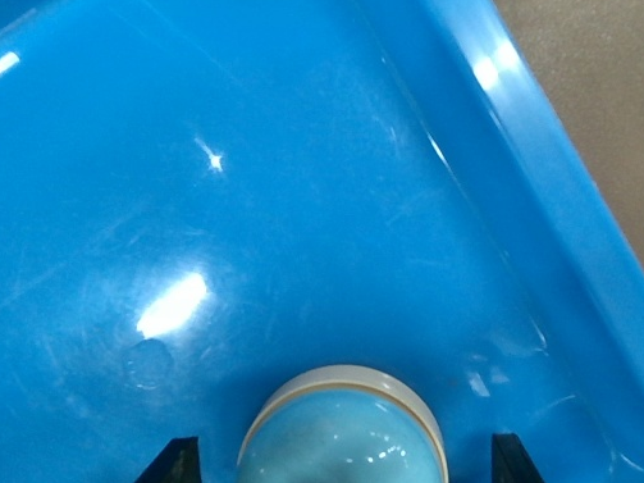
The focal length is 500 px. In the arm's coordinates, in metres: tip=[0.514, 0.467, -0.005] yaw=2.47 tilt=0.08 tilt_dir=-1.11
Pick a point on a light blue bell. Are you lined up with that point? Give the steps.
Light blue bell: at (345, 469)
Spot straight below the gripper: (345, 445)
Offset right in the image ≈ 0.005 m
Offset up in the image ≈ 0.012 m (measured parallel to the ground, though from here the point appears below the landing spot)
Image right, in the arm's axes = (cos(yaw), sin(yaw)) = (cos(2.47), sin(2.47)) = (-0.783, 0.622)
Image up, in the arm's axes = (-sin(yaw), cos(yaw)) = (-0.622, -0.783)
Move = offset right · image right + offset up · image up = 0.005 · (-0.783, 0.622) + 0.012 · (-0.622, -0.783) = (-0.011, -0.006) m
New position = tip + move = (0.514, 0.467) + (-0.011, -0.006) = (0.503, 0.461) m
Length of the move = √((-0.011)² + (-0.006)²) = 0.013 m
Lined up (within 0.02 m)? 0.013 < 0.02, so yes
